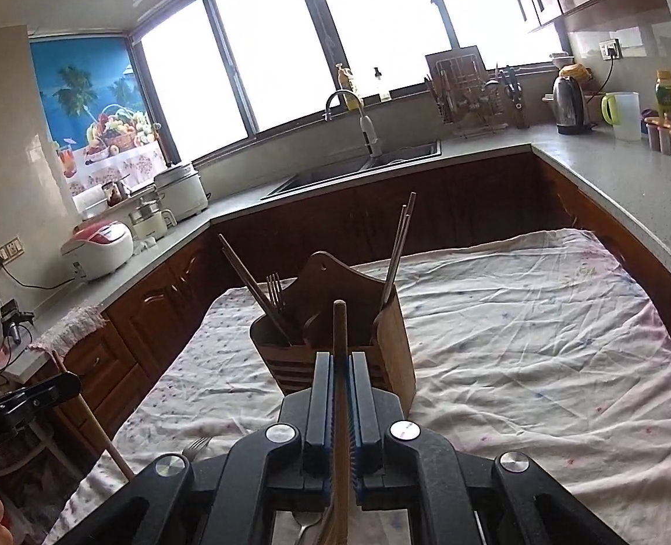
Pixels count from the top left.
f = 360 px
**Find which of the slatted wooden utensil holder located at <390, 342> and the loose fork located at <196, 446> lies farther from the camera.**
the loose fork

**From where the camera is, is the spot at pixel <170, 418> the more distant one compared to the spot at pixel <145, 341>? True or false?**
false

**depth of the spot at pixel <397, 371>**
34.7 centimetres

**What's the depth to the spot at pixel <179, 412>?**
48.6 centimetres

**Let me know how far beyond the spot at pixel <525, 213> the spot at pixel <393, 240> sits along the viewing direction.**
21.6 centimetres

